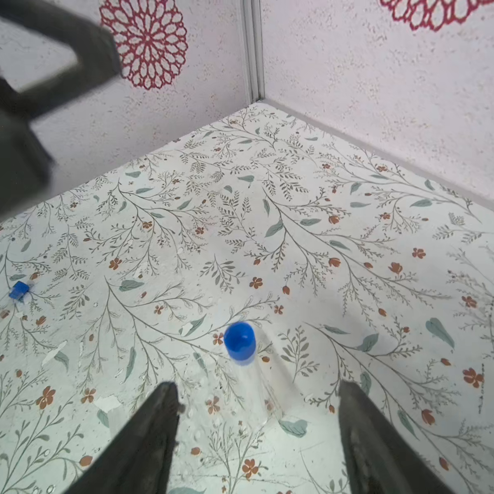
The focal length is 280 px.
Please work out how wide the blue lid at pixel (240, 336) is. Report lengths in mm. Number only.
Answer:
15
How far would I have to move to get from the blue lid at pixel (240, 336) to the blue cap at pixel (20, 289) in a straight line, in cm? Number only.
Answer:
38.3
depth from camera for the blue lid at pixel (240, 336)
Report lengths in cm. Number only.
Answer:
13.8
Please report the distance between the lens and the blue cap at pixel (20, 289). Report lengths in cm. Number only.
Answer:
36.7
